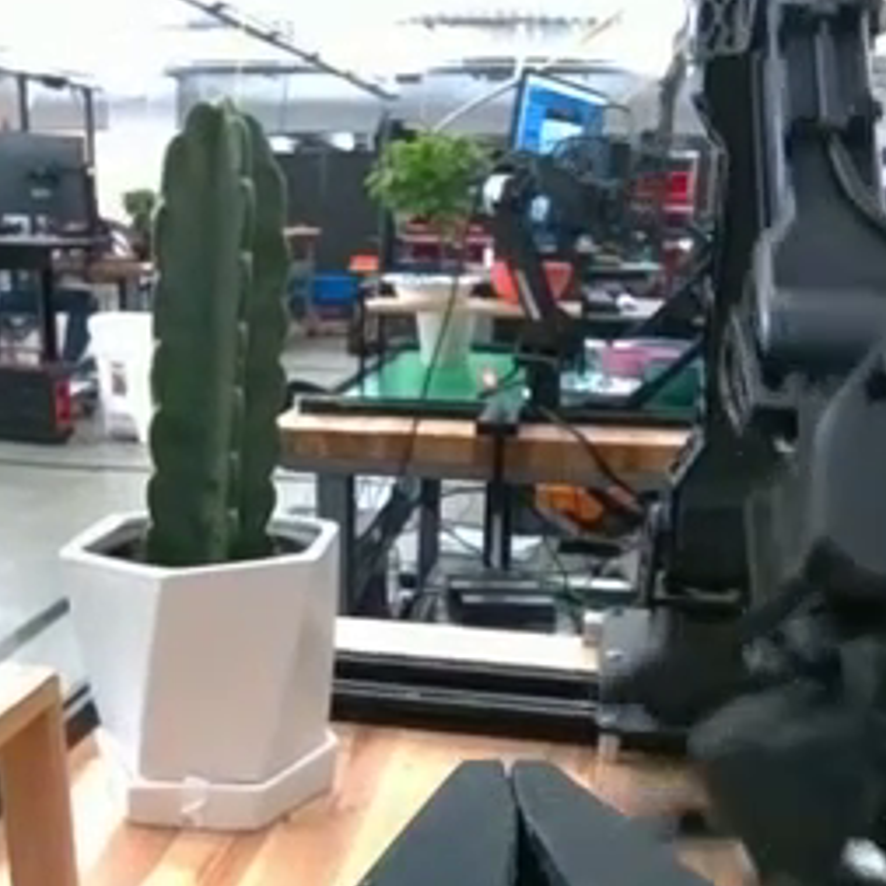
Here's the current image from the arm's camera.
Query: What's the grasp width for the green cactus at pixel (222, 253)? No need to be exact. Reply in plain English.
Result: A grasp on the green cactus at pixel (222, 253) requires a jaw opening of about 0.06 m.
Query: I'd like the real length of the green cactus at pixel (222, 253), please. No need to be exact. Reply in plain English.
Result: From one end to the other, the green cactus at pixel (222, 253) is roughly 0.21 m.
